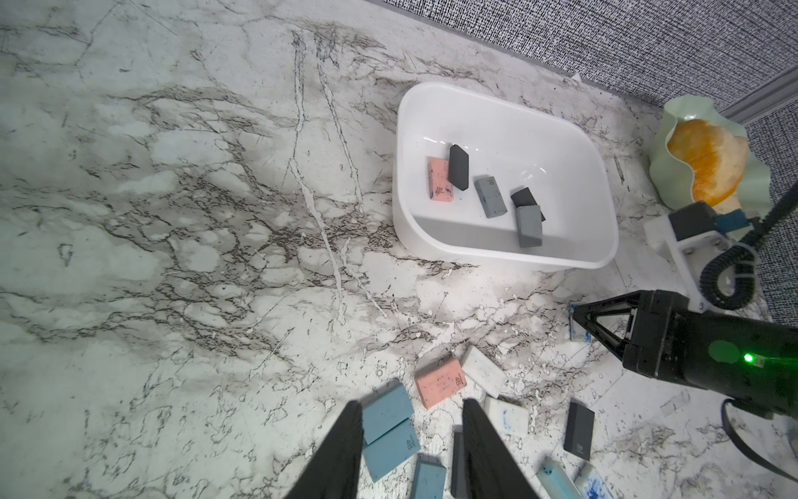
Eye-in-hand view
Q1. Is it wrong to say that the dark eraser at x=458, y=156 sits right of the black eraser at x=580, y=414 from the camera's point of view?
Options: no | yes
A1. yes

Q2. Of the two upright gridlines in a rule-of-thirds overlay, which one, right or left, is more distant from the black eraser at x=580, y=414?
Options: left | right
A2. left

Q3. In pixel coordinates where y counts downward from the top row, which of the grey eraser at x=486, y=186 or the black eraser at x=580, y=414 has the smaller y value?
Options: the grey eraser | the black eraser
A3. the grey eraser

